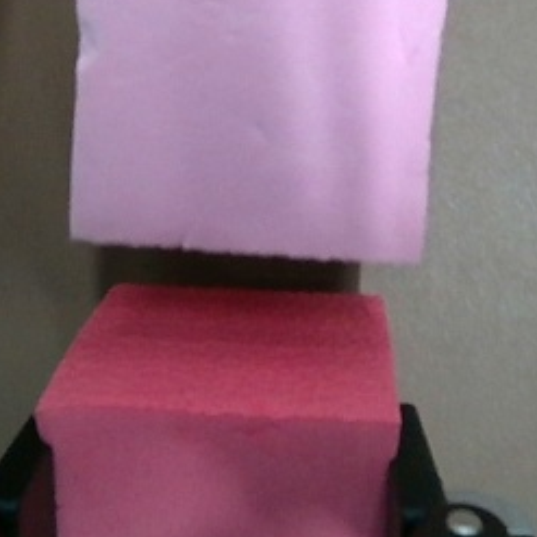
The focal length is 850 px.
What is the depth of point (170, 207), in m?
0.135
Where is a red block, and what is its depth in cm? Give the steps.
Position in the image: (214, 459)
Edges: (55, 476), (388, 476)
Span in pixels = 388 − 55 = 333 px
True span ≈ 5.4 cm
Depth = focal length × true span ÷ span in pixels = 850 × 5.4 ÷ 333 = 13.8 cm
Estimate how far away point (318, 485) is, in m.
0.135
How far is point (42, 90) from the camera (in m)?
0.195
